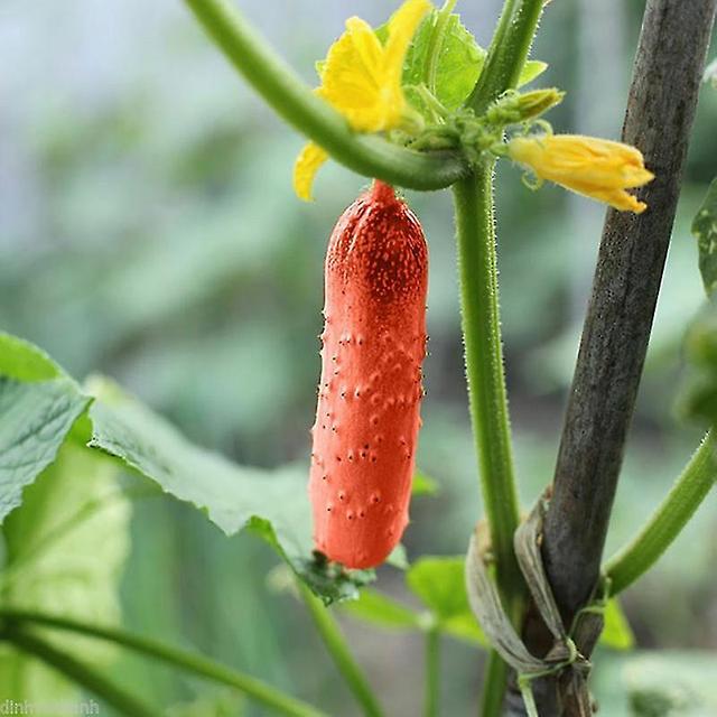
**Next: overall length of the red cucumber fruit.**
3.9 in

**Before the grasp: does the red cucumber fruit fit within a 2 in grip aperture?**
Yes

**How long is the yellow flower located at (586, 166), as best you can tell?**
1.3 in

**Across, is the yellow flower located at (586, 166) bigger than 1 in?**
No

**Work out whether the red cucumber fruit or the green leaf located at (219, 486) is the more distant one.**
The green leaf

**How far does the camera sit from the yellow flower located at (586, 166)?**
17.4 in

